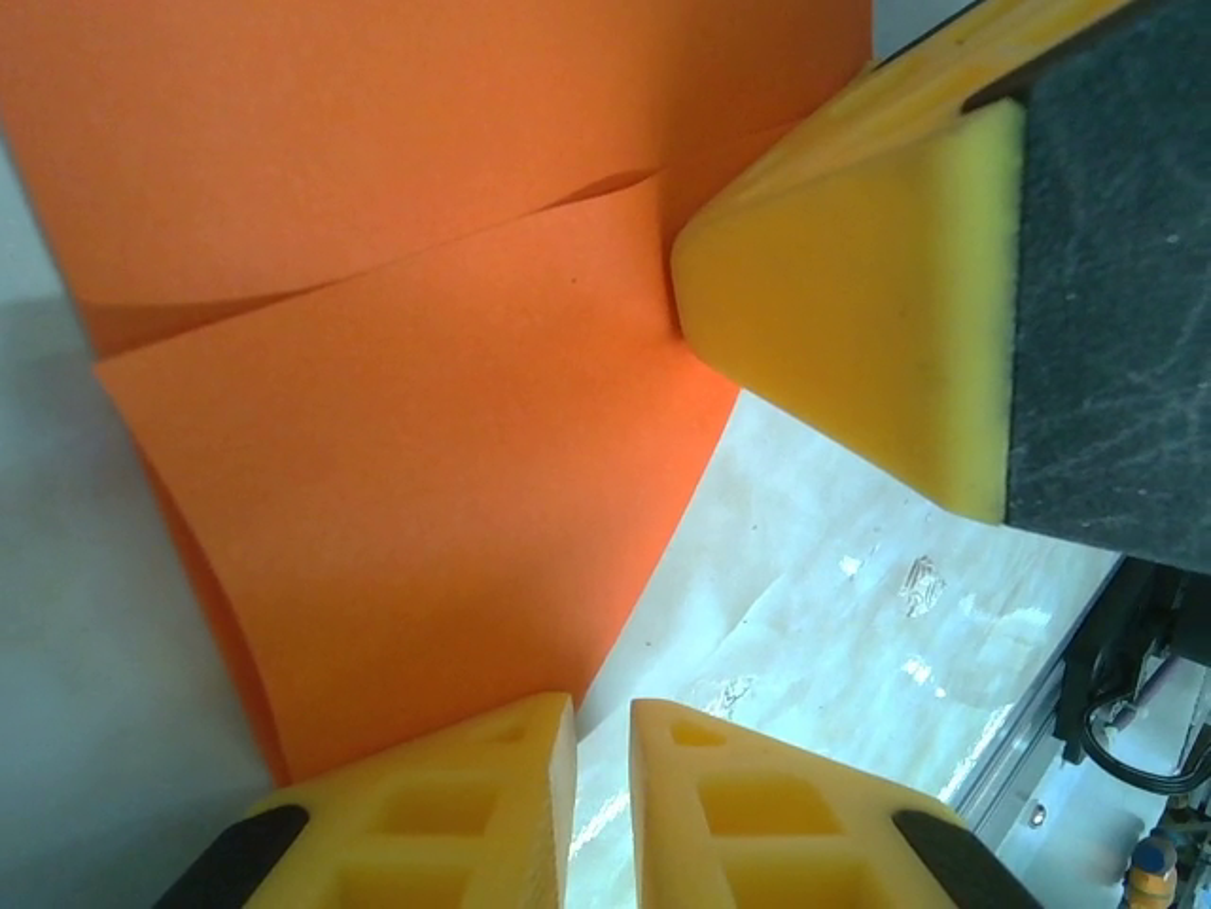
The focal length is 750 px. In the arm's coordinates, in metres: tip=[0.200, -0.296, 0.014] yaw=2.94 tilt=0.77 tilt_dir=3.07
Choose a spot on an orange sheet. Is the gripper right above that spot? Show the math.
Orange sheet: at (216, 150)
Where the gripper would land: (579, 718)
Error right in the image ≈ -0.032 m
Error up in the image ≈ 0.067 m
Image right, in the arm's axes = (cos(yaw), sin(yaw)) = (cos(2.94), sin(2.94)) = (-0.980, 0.200)
Image up, in the arm's axes = (-sin(yaw), cos(yaw)) = (-0.200, -0.980)
Move = error right * image right + error up * image up = -0.032 * (-0.980, 0.200) + 0.067 * (-0.200, -0.980) = (0.018, -0.072) m
Goal = tip + move = (0.200, -0.296) + (0.018, -0.072) = (0.218, -0.368) m
Distance to move = sqrt(0.018^2 + (-0.072)^2) = 0.074 m
Lined up (within 0.02 m)? 0.074 >= 0.02, so no
